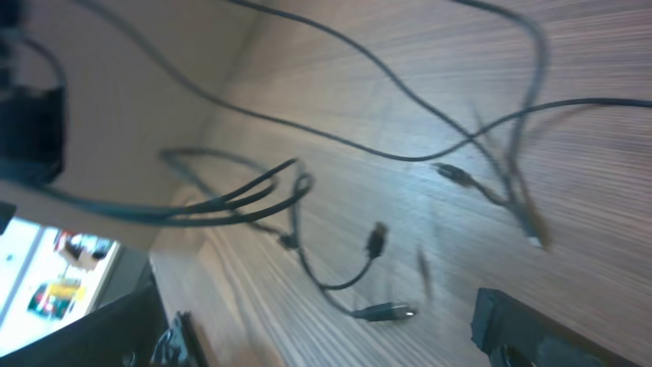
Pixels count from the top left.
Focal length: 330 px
**closer one? the surface at (243, 79) / the surface at (57, 312)
A: the surface at (243, 79)
B: the surface at (57, 312)**
A

**Which is the closer of the two, the surface at (511, 350) or the surface at (136, 166)?
A: the surface at (136, 166)
B: the surface at (511, 350)**
B

**what depth is the surface at (263, 215) at
A: 992 mm
B: 257 mm
C: 505 mm**
C

**What's the depth to the surface at (323, 40)?
A: 874 mm
B: 558 mm**
B

**What depth does the camera see the surface at (325, 97) at?
A: 487 mm
B: 317 mm**
A

